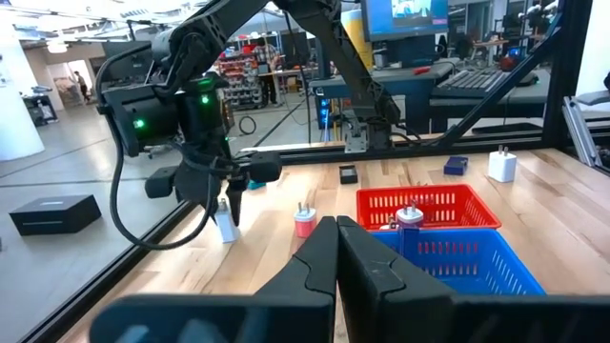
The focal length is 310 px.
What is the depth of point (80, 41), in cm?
442.8
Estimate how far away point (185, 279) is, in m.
0.40
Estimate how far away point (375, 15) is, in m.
0.99
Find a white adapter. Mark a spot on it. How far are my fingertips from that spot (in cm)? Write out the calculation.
Where the fingertips would meet: pixel (336, 228), depth ~ 11.0 cm
White adapter: pixel (502, 160), depth ~ 52.7 cm
Ahead = object depth - fingertip depth = 52.7 - 11.0 = 41.7 cm
Right of the fingertips ~ 32.5 cm
Down from the fingertips ~ -4.3 cm
Total distance = sqrt(ahead**2 + right**2 + down**2) = sqrt(41.7**2 + 32.5**2 + (-4.3)**2) = 53.0 cm
